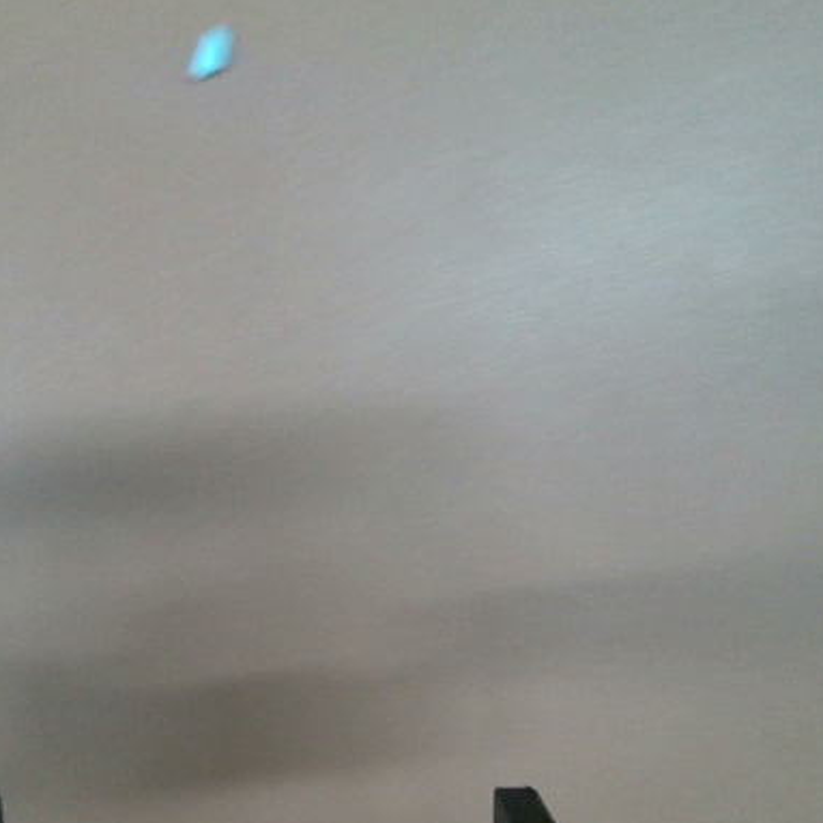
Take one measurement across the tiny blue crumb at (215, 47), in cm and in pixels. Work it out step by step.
Actual size ~ 1.7 cm
Endpoints: (199, 80), (226, 26)
Size in pixels = sqrt((226 - 199)**2 + (80 - 26)**2) = 60 px
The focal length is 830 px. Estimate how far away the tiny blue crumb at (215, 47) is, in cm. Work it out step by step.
Distance = focal length * actual size / size in pixels = 830 * 1.7 / 60 = 23.5 cm
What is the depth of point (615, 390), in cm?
24.4
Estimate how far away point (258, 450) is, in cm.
25.3
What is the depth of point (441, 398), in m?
0.25
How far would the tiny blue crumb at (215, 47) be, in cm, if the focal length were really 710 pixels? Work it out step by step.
Distance = focal length * actual size / size in pixels = 710 * 1.7 / 60 = 20.1 cm
